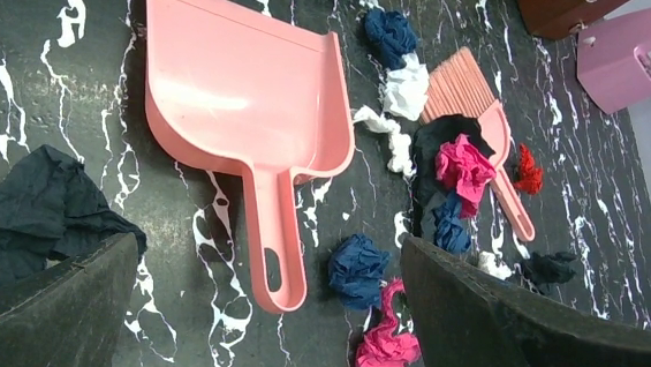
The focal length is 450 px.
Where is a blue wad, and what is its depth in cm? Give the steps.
Position in the image: (357, 267)
Edges: (349, 307), (364, 235)
Size in pixels = sqrt((364 - 349)**2 + (307 - 235)**2) = 74 px
Actual size ~ 4.9 cm
Depth = focal length * actual size / size in pixels = 450 * 4.9 / 74 = 29.8 cm
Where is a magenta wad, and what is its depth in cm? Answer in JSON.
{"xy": [386, 356], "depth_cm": 29.6}
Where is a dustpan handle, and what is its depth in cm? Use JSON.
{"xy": [273, 256], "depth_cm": 23.6}
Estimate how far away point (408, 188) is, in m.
0.36
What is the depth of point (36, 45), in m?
0.23
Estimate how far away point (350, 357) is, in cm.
29.5
